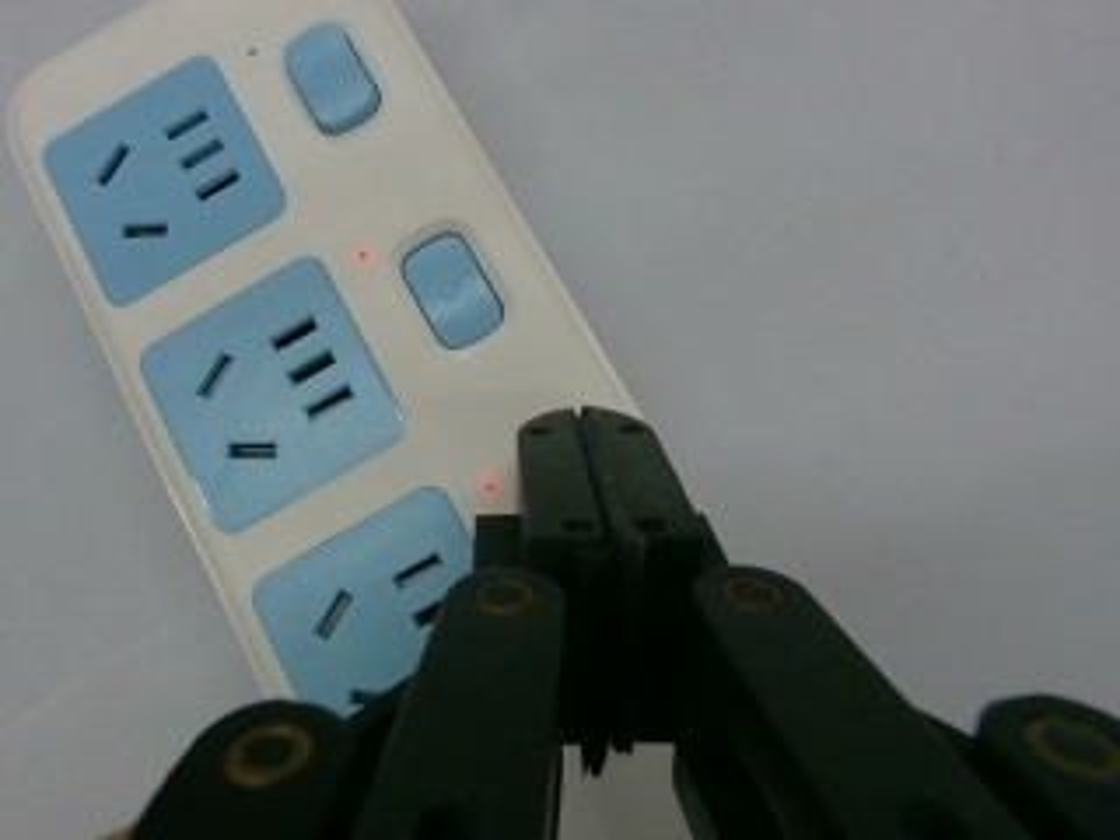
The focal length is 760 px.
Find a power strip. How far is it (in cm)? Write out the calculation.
Position in the image: (334, 320)
Endpoints: (138, 423), (510, 200)
Size in pixels = sqrt((510 - 138)^2 + (423 - 200)^2) = 434 px
True size ≈ 7.0 cm
Depth = focal length * true size / size in pixels = 760 * 7.0 / 434 = 12.3 cm
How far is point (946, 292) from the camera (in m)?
0.140
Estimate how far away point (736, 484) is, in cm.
14.0
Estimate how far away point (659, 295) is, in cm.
14.5
